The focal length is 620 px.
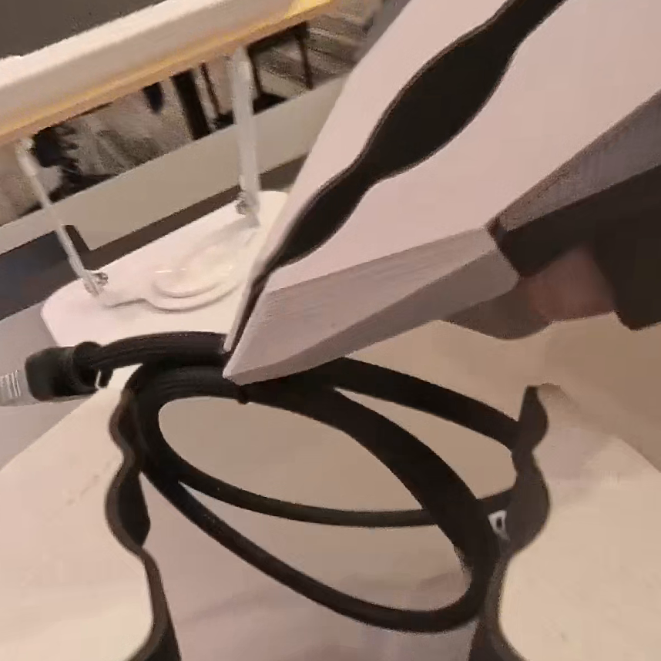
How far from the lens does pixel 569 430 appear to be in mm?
106

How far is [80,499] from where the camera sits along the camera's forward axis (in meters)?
0.089

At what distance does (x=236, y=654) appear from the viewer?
249 mm

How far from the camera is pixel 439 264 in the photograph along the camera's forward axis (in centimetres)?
10.2

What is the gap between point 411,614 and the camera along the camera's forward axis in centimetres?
18.9

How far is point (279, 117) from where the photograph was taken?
71.9cm

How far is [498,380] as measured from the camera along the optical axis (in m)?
0.346

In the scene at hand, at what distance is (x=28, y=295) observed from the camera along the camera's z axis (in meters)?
0.530

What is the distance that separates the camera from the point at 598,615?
0.069 meters
